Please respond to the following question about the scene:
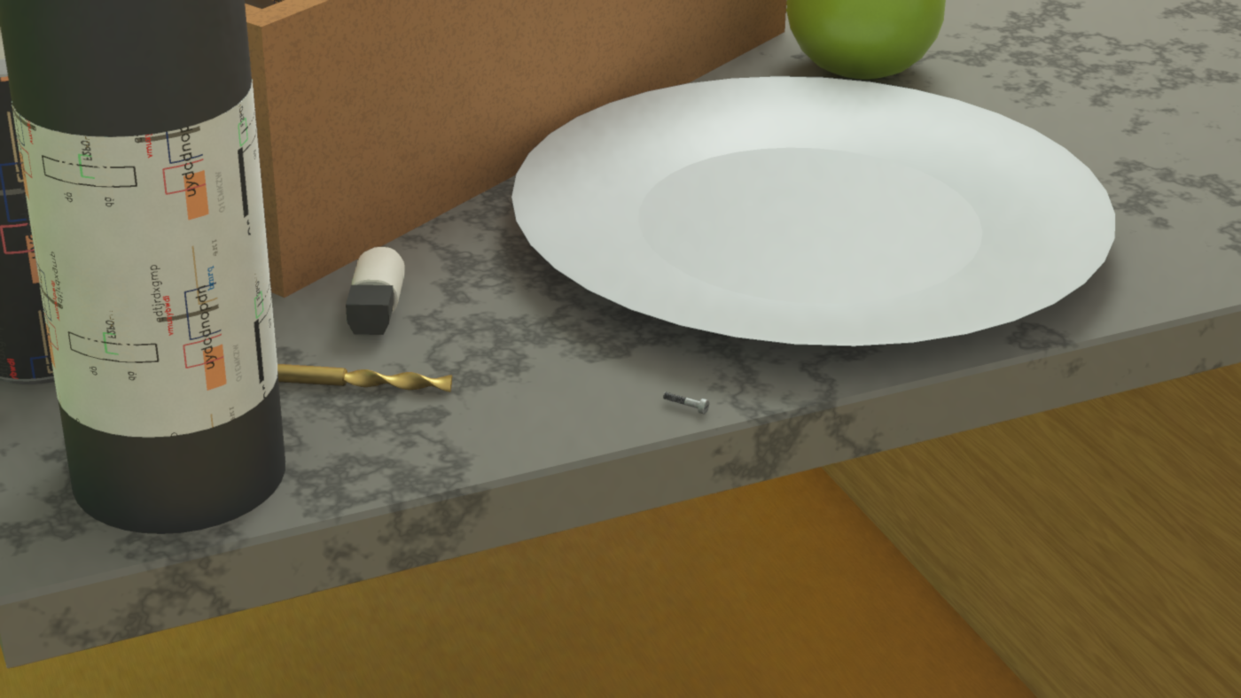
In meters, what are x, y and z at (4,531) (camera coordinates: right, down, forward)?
(-0.213, 0.063, 0.696)

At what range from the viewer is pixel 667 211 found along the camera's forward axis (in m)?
0.904

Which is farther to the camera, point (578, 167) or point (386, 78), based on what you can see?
point (578, 167)

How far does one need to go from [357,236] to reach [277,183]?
0.060 m

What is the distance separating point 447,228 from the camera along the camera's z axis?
89.6 cm

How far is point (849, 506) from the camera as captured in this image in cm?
210.9

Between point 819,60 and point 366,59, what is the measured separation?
28.5 cm

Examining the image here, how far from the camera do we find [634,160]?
0.938 m

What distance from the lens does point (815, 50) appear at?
1.023 meters

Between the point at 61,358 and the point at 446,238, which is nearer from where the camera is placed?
the point at 61,358

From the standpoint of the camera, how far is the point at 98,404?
67.3cm

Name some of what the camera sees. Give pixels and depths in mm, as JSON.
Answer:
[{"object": "plate", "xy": [814, 211], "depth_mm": 906}, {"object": "bolt", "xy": [688, 401], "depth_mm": 766}]

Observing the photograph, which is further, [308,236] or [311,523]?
[308,236]

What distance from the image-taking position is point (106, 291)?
648mm

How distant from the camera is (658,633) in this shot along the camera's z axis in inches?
75.74

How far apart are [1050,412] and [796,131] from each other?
2.719ft

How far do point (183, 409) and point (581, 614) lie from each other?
1302 mm

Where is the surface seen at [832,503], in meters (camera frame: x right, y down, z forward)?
(0.222, 0.162, 2.113)
